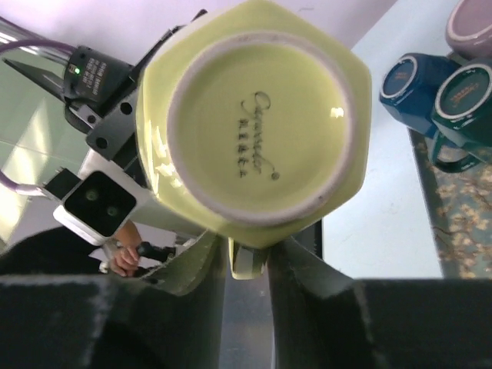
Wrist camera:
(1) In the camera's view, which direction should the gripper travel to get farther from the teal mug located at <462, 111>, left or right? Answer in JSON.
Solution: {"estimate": "left"}
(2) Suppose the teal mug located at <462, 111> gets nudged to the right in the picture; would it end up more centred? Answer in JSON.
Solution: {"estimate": "no"}
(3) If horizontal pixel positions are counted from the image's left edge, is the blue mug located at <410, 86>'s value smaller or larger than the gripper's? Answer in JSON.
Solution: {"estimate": "larger"}
